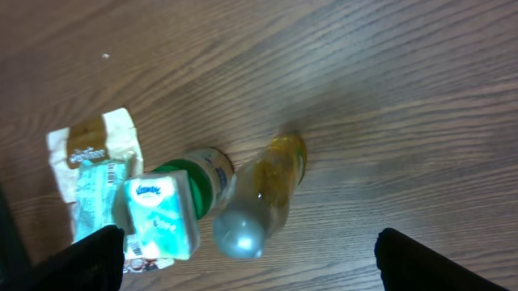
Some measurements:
the bottle at (252, 217) forward offset from the jaw tips along the gripper's axis (millimeters) = 41
fingertip-to-bottle at (252, 217) lateral offset (millimeters) = left 2
the small teal pack at (157, 192) separation from fingertips (millimeters) = 150
